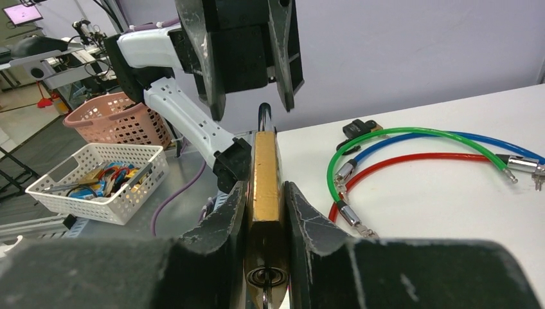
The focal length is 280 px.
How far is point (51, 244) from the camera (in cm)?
3.4
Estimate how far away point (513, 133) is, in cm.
57.6
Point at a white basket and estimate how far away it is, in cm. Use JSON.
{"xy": [114, 210], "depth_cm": 60.2}
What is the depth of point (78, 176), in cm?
79.0
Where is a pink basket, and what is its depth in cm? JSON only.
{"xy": [107, 123], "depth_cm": 79.1}
